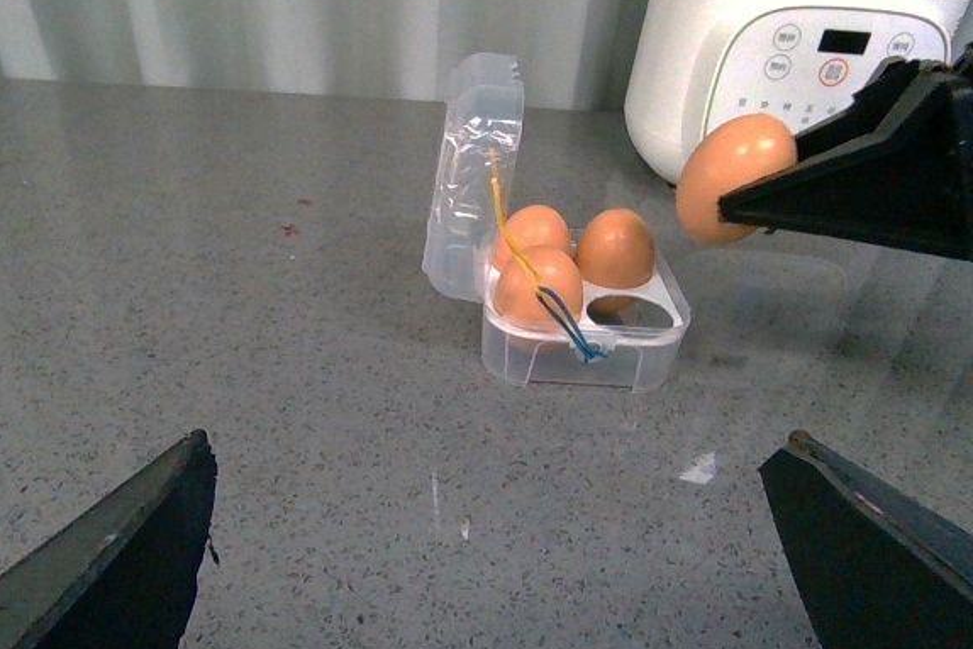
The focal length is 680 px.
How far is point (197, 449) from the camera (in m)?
0.095
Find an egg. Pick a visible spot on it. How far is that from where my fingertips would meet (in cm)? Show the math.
Where the fingertips would meet: pixel (488, 456), depth ~ 10.2 cm
Egg: pixel (753, 146), depth ~ 26.6 cm
Ahead = object depth - fingertip depth = 26.6 - 10.2 = 16.4 cm
Right of the fingertips ~ 11.9 cm
Down from the fingertips ~ -8.8 cm
Total distance = sqrt(ahead**2 + right**2 + down**2) = sqrt(16.4**2 + 11.9**2 + (-8.8)**2) = 22.1 cm
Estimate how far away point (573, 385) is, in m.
0.332
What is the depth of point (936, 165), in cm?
22.6
